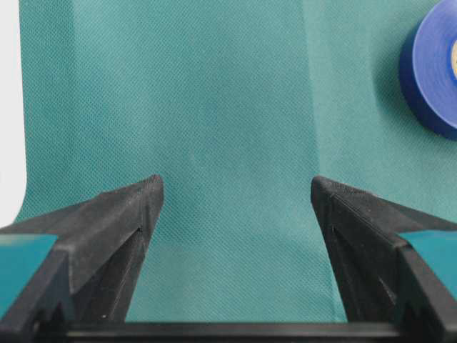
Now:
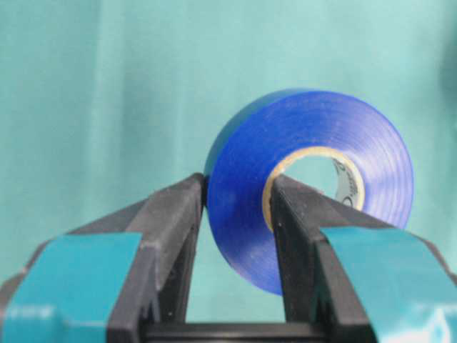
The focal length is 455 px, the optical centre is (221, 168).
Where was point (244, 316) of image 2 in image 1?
out of view
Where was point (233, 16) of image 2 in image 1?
out of view
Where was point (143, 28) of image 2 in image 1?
out of view
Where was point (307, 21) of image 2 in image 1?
out of view
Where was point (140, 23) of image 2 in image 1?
out of view
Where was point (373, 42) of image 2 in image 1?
out of view
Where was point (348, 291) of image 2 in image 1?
on the gripper
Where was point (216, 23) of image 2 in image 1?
out of view
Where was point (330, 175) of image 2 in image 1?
out of view
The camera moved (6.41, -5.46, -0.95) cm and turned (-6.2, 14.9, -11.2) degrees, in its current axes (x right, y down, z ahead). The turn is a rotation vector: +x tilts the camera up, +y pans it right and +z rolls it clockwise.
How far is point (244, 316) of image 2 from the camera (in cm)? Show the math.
Match in image 1: out of view, so can't triangulate
Depth ≈ 27.2 cm
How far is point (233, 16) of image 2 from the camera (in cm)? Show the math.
Match in image 1: out of view, so can't triangulate
Depth ≈ 26.4 cm
